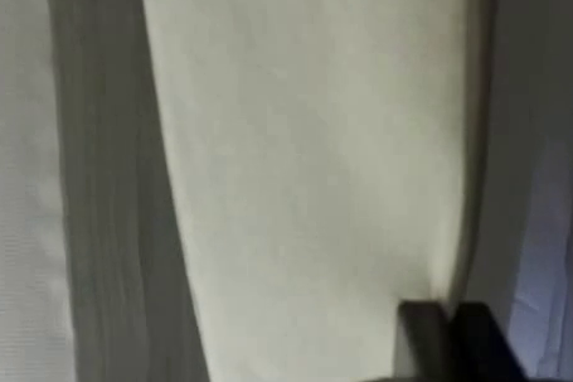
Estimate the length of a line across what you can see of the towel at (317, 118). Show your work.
Physical span ≈ 6.1 cm
Opposite edges: (161, 118), (479, 118)
Span in pixels = 479 - 161 = 318 px
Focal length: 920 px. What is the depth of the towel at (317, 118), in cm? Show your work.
Distance from the camera = focal length * physical span / span in pixels = 920 * 6.1 / 318 = 17.6 cm
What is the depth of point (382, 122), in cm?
16.2
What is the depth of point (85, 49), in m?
0.24
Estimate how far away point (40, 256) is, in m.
0.26
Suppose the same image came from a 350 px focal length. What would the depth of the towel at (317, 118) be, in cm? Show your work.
Distance from the camera = focal length * physical span / span in pixels = 350 * 6.1 / 318 = 6.7 cm
